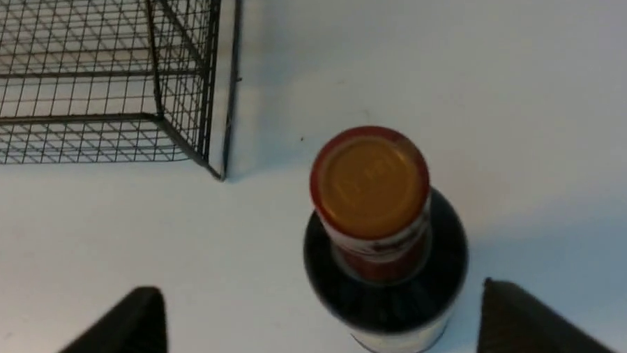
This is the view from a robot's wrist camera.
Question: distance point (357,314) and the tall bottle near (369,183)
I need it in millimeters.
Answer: About 87 mm

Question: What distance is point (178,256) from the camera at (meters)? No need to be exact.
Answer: About 0.44 m

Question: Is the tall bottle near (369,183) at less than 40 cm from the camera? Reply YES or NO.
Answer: YES

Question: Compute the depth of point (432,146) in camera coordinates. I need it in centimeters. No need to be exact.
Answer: About 45 cm

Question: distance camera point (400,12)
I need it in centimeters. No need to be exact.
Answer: About 48 cm

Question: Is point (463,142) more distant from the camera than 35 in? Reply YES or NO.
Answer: NO

